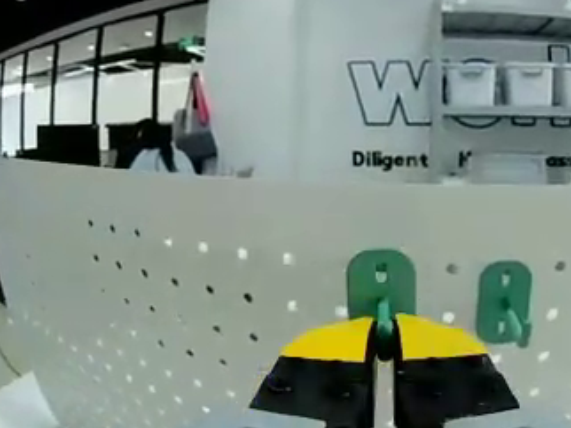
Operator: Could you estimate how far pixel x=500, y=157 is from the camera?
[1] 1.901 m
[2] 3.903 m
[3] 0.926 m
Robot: 1
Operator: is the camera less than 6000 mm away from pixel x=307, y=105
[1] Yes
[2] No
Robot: 1
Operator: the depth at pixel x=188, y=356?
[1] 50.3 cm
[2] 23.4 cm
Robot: 2
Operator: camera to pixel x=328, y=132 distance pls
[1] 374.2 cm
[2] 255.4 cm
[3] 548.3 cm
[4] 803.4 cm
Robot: 2
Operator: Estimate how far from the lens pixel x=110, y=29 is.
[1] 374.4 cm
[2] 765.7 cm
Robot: 1
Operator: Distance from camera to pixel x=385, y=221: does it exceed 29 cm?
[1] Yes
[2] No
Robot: 2
